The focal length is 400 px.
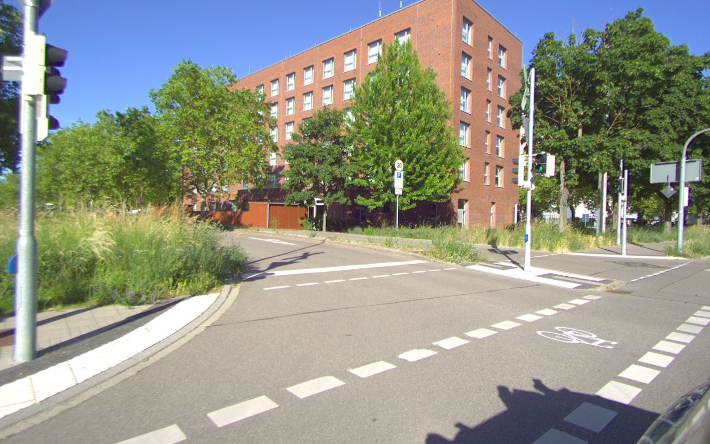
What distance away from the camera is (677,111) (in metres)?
22.2

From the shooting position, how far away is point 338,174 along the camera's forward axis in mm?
26627

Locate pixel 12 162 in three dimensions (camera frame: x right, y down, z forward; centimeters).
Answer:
(-1734, -292, 2000)

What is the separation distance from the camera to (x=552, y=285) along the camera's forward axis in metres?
9.05

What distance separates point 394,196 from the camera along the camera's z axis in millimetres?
25272

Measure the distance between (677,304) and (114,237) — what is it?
35.6 feet

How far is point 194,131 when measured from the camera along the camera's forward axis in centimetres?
3548

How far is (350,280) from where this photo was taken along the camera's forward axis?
8.40m

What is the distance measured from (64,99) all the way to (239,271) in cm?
512

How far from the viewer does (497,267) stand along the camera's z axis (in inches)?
440

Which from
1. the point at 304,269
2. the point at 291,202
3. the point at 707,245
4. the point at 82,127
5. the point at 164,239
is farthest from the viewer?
the point at 82,127

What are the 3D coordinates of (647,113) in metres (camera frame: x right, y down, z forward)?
(15.94, -5.70, 21.89)

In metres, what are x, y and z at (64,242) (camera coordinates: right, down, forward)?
(-5.18, 0.35, 7.08)

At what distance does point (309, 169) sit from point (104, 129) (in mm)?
31910

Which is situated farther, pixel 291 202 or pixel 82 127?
pixel 82 127

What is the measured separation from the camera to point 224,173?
35.4 meters

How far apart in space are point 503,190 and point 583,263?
3025 cm

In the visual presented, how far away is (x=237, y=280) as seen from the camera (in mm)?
7977

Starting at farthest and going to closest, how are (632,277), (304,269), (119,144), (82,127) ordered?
(82,127), (119,144), (632,277), (304,269)

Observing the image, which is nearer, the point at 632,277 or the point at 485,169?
the point at 632,277

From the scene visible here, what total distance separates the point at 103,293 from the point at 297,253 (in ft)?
22.4

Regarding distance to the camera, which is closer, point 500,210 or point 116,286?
point 116,286

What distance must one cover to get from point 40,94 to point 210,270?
14.2 ft
